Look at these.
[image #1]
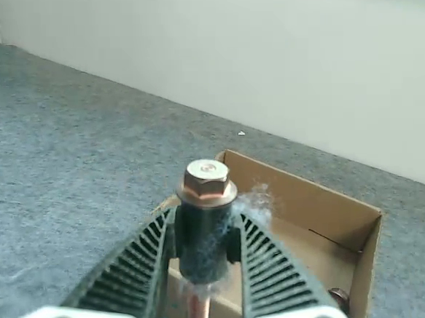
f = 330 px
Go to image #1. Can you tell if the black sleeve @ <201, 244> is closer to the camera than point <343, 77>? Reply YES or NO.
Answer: YES
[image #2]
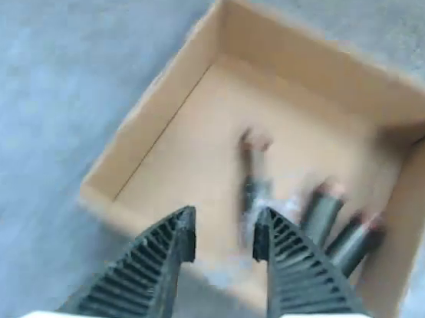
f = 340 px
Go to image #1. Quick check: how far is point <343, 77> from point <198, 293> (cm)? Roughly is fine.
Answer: Close to 35 centimeters.
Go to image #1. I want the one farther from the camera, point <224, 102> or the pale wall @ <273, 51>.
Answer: The farther one is point <224, 102>.
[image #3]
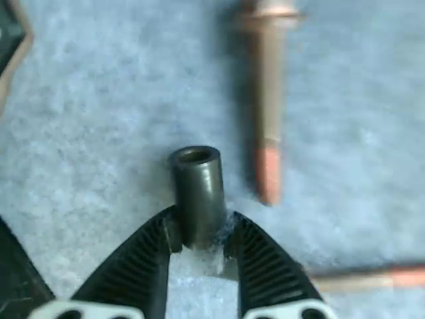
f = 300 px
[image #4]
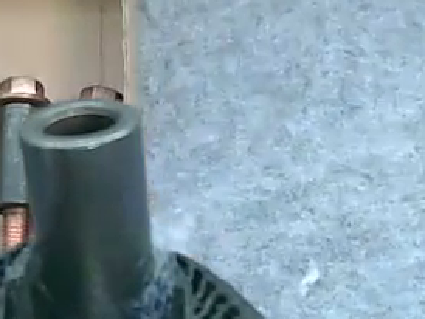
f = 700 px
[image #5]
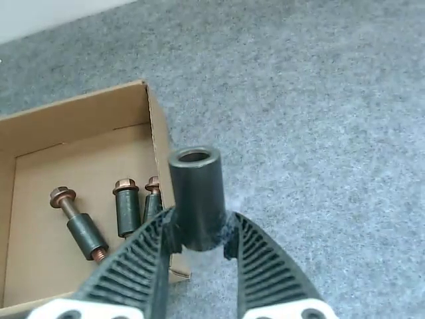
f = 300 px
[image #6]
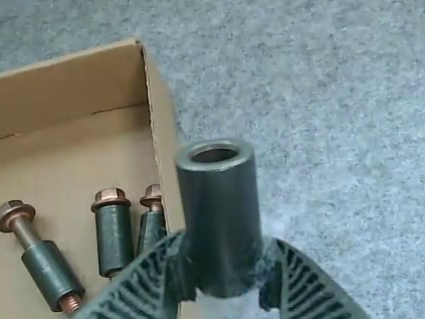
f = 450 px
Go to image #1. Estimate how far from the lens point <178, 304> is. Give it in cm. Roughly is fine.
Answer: Point <178, 304> sits about 20 centimeters away.
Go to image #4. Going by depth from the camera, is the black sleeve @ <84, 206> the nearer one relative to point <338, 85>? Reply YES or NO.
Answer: YES
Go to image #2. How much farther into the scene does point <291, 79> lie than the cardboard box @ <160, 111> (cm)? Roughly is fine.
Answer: Just about 4 centimeters.
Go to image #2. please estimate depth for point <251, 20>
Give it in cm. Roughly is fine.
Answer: The depth is 21 centimeters.
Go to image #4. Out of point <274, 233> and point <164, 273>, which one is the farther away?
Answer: I'd go with point <274, 233>.
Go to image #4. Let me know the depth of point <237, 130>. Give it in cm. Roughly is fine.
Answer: Approximately 24 centimeters.
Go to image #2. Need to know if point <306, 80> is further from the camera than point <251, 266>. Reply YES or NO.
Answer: YES
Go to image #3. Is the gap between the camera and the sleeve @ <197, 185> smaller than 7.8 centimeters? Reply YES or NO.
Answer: NO
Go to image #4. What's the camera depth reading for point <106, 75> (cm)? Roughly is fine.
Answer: It's roughly 24 centimeters from the lens.
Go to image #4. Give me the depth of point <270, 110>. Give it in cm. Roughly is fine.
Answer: Maybe 24 centimeters.
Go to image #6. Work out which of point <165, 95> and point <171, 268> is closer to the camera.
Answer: That would be point <171, 268>.
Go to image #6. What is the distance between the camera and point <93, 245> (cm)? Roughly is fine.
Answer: Roughly 25 centimeters.
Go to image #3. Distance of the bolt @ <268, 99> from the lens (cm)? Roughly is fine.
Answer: Its depth is about 9 centimeters.
